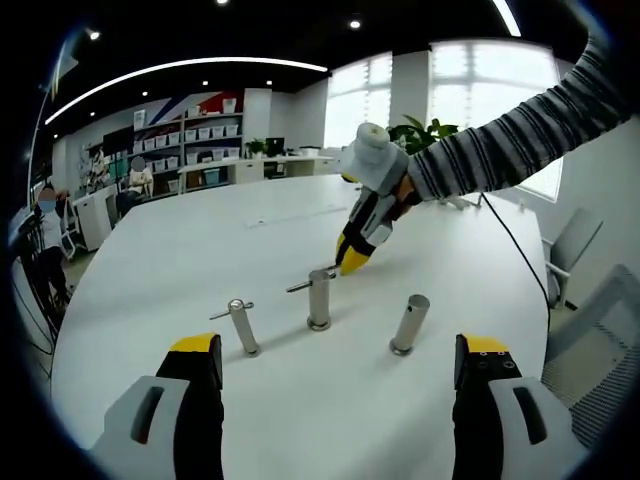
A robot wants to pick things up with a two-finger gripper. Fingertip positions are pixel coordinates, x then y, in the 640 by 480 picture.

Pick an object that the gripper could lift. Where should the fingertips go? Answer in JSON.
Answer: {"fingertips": [[390, 317], [430, 332]]}

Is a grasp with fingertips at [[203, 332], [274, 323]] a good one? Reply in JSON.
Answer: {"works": true}

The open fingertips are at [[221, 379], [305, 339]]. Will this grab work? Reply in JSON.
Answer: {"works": false, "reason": "misses"}

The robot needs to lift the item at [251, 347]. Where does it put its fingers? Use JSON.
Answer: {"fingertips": [[222, 350], [260, 308]]}

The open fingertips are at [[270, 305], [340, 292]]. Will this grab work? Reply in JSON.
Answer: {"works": true}

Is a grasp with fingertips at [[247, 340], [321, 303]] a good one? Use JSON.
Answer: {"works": false, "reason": "finger_hits_object"}

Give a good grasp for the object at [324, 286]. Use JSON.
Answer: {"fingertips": [[270, 318], [337, 287]]}

